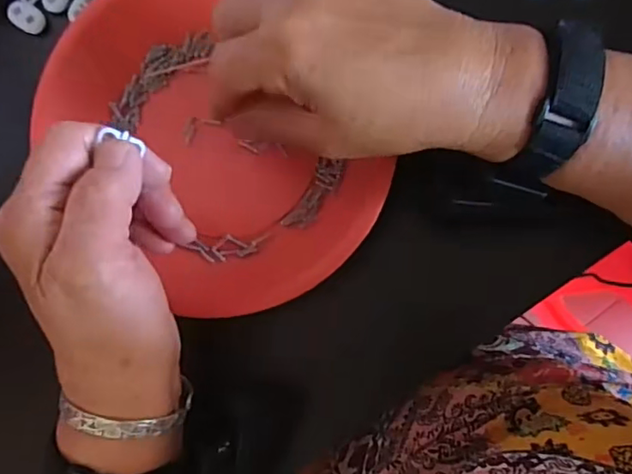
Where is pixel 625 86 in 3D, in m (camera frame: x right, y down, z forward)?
(0.134, -0.064, 0.236)

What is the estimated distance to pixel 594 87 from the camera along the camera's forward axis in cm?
23.1

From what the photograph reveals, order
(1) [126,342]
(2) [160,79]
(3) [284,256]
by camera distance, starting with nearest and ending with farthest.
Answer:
(1) [126,342], (3) [284,256], (2) [160,79]

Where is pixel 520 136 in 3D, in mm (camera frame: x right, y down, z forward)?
(88, -42, 238)

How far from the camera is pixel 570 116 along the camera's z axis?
231 millimetres

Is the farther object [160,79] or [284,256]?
[160,79]

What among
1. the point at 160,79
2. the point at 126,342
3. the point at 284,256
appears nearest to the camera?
the point at 126,342

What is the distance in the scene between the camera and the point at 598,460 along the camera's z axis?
214mm

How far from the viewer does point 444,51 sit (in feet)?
0.771

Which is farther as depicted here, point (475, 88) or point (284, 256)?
point (284, 256)

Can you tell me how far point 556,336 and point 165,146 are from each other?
30.6cm

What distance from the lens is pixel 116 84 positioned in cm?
35.1

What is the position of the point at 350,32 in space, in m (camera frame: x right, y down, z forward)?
(0.015, -0.079, 0.229)

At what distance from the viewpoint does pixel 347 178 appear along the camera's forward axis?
320 millimetres

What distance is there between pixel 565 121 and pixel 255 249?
178mm

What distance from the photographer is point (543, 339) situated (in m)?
0.406

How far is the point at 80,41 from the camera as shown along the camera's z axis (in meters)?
0.344

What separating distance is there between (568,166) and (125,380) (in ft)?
0.691

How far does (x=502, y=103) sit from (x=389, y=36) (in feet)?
0.177

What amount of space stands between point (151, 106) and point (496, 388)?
26.1 cm

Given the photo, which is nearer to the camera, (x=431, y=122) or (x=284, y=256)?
(x=431, y=122)

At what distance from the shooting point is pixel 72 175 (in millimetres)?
236
